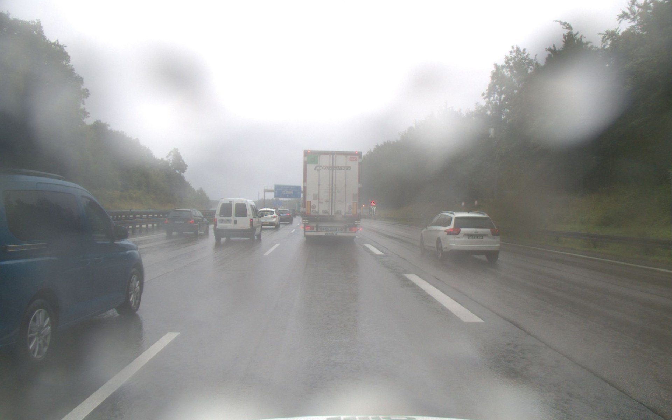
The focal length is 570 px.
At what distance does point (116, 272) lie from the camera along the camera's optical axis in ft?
23.2

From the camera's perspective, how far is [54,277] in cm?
550

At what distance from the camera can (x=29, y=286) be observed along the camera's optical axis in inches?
190

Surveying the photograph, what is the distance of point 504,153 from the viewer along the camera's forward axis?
154 ft

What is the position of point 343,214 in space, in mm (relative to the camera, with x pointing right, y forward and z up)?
(102, 24876, -338)

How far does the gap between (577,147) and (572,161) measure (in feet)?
13.6

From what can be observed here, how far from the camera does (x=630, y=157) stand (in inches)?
1511

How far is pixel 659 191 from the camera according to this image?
28.0 m

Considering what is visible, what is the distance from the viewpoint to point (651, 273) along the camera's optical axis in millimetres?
14452

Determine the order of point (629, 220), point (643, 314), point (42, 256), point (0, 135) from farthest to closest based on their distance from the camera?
point (0, 135)
point (629, 220)
point (643, 314)
point (42, 256)

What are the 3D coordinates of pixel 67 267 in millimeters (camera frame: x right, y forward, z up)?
(-2778, 5734, -587)

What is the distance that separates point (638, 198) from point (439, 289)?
25.1 meters

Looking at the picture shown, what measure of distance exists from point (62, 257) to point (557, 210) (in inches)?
1326

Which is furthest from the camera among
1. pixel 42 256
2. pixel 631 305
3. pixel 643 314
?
pixel 631 305

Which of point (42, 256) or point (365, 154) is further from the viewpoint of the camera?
point (365, 154)

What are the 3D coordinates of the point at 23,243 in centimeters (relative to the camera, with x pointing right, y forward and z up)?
(-269, 477, -30)

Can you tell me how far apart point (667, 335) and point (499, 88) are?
48.4 metres

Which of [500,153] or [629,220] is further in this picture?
[500,153]

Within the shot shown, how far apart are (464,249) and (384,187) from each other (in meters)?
9.42

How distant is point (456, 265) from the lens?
52.1 ft

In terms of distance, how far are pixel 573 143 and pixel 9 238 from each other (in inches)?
1684

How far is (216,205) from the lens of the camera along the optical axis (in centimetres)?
2466

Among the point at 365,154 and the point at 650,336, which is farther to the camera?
the point at 365,154
